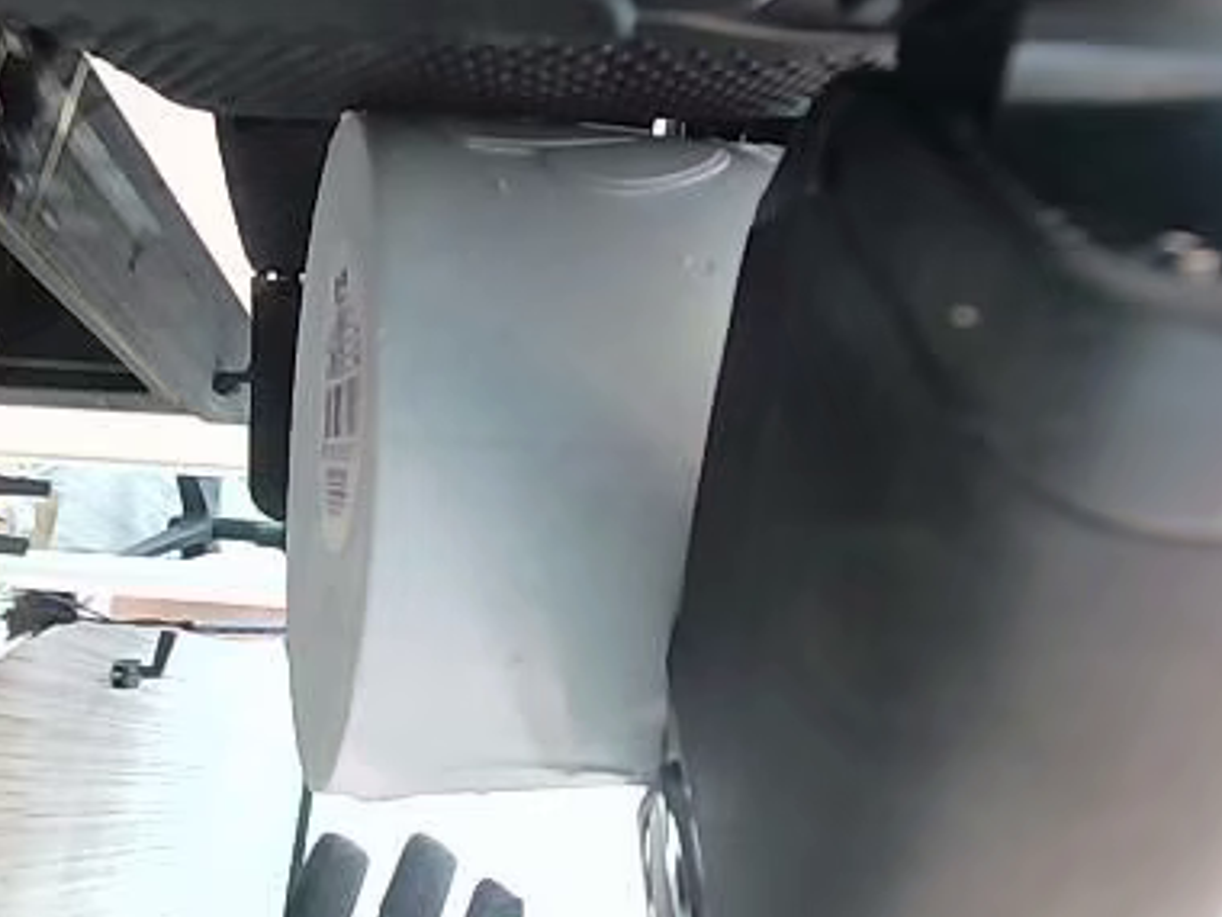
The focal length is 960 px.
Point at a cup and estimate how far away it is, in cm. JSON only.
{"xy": [503, 468], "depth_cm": 8.3}
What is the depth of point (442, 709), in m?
0.085
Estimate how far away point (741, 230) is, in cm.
8.9
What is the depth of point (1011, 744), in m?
0.052
